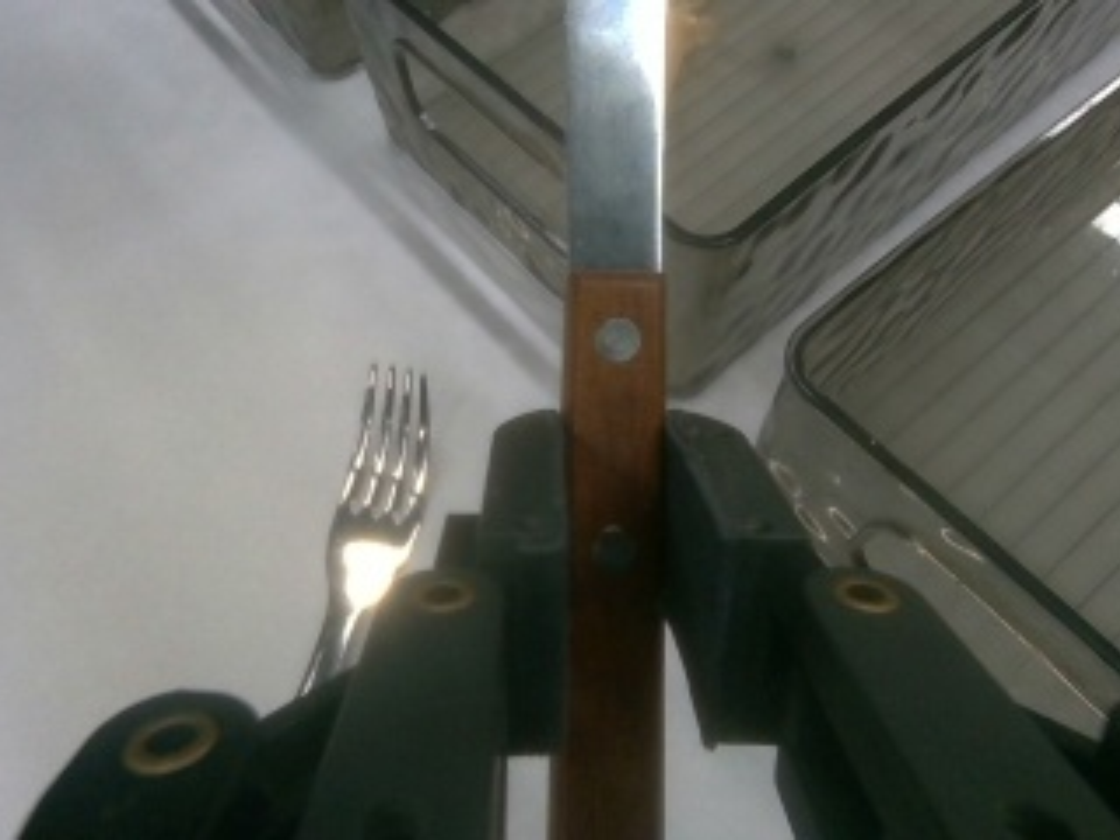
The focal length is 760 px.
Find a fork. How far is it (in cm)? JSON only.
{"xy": [383, 491], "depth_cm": 22.0}
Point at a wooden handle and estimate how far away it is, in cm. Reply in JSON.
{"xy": [610, 761], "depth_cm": 8.5}
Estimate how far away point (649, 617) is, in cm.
8.6
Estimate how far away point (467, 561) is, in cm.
7.7
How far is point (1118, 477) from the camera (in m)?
0.21
